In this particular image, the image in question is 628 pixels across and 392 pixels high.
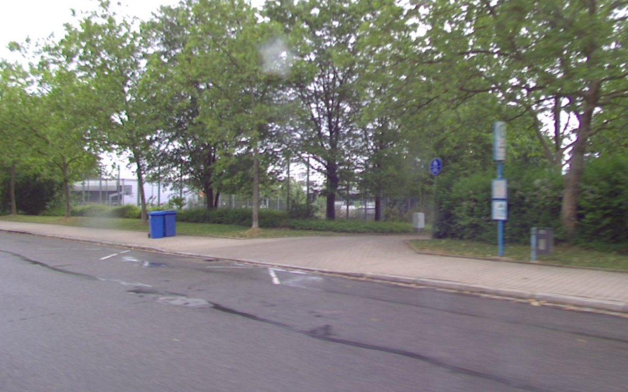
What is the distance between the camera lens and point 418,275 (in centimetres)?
1066

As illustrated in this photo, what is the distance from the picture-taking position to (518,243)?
14.4 m

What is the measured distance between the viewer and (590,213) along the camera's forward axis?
43.2ft

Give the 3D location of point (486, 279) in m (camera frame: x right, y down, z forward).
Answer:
(3.40, 1.59, 9.96)

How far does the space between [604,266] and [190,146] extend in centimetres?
2519

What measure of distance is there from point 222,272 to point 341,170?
41.1 feet

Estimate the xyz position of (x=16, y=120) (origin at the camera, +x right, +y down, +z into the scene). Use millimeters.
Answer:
(-17833, -4404, 31928)

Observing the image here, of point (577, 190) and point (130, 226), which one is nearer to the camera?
point (577, 190)

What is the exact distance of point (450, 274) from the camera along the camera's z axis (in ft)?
34.9

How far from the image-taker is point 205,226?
26.6 m

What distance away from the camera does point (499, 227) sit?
15.0 meters

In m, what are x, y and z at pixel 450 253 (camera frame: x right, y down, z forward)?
(3.78, 1.54, 14.02)

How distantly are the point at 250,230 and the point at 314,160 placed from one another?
21.7 ft

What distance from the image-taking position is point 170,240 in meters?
20.4

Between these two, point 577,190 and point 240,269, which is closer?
point 240,269

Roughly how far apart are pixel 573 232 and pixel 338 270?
21.0 ft

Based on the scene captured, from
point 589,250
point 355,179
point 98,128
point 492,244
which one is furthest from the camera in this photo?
point 98,128

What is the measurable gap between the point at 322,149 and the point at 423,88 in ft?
25.0

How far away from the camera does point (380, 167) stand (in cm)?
2762

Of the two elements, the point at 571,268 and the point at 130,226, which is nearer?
the point at 571,268

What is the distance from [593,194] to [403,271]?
576 centimetres

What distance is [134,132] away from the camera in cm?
2417

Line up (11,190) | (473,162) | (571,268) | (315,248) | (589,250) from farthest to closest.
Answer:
1. (11,190)
2. (473,162)
3. (315,248)
4. (589,250)
5. (571,268)
